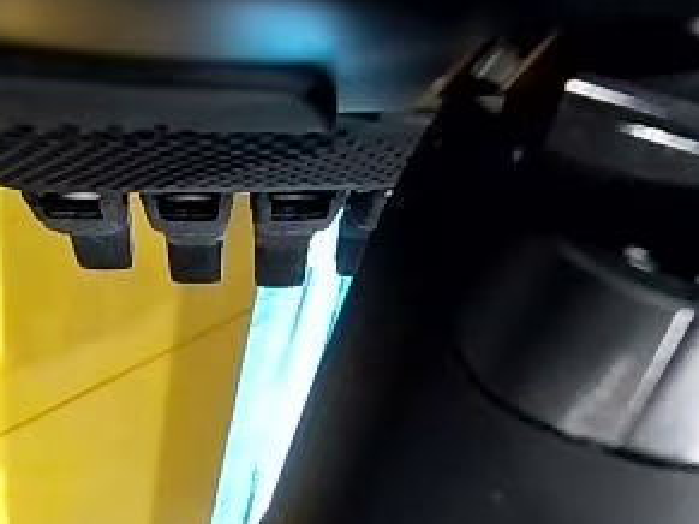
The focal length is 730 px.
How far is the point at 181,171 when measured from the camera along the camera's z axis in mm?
80

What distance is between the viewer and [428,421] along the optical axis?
6.4cm

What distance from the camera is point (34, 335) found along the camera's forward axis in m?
0.490

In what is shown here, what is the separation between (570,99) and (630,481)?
1.21 inches

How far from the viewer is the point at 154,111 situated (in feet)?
0.204

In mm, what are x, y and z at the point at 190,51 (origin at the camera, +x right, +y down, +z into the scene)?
(-12, -16, 56)

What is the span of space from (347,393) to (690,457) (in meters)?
0.028

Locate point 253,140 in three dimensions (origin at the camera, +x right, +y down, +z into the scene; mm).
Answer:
(-10, -12, 74)

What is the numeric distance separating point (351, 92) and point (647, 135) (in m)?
0.022

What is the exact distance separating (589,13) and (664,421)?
3.1 cm

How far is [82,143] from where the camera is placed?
7.3cm

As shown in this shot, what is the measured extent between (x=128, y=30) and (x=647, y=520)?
0.058m

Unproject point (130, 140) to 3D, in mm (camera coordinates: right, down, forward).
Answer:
(-22, -12, 73)

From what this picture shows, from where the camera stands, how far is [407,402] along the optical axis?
6.5cm

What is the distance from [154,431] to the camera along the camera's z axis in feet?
2.140

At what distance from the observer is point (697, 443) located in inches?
2.36

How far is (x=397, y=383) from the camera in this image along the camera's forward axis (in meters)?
0.065
